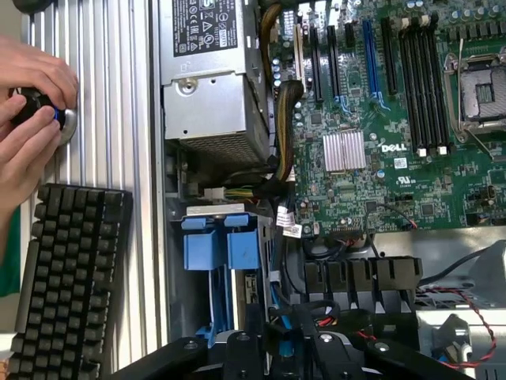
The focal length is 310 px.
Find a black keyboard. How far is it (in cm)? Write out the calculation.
Pixel: (73, 280)
Edge pixels: (23, 278), (118, 293)
Apparent span = √((118 - 23)² + (293 - 278)²) = 96 px
Real span ≈ 12.2 cm
Distance from the camera = focal length · real span / apparent span = 310 · 12.2 / 96 = 39.4 cm
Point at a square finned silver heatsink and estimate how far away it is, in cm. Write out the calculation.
Pixel: (343, 146)
Edge pixels: (324, 153), (364, 149)
Apparent span = √((364 - 324)² + (153 - 149)²) = 40 px
Real span ≈ 4.2 cm
Distance from the camera = focal length · real span / apparent span = 310 · 4.2 / 40 = 32.5 cm
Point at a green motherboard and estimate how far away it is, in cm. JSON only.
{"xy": [382, 138], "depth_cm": 34.5}
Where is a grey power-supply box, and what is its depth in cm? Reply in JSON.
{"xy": [213, 79], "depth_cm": 23.0}
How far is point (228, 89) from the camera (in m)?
0.23
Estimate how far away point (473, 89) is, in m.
0.33
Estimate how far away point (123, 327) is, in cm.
40.0
